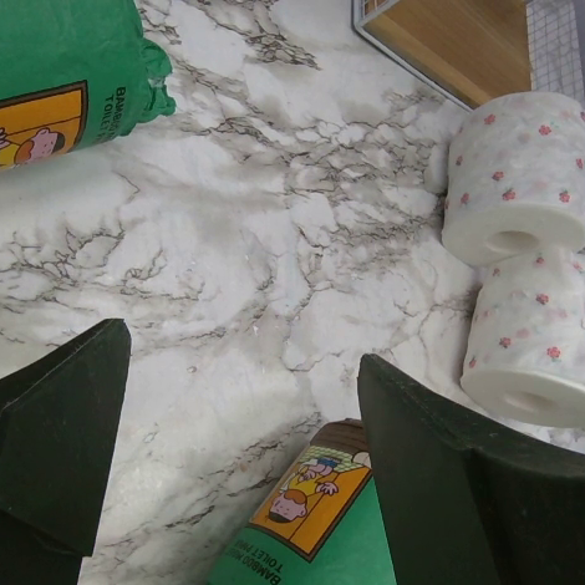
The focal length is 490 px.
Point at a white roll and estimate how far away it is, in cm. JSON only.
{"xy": [522, 152], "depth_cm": 38.4}
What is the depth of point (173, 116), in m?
0.29
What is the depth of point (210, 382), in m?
0.29
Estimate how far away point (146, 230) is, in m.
0.27
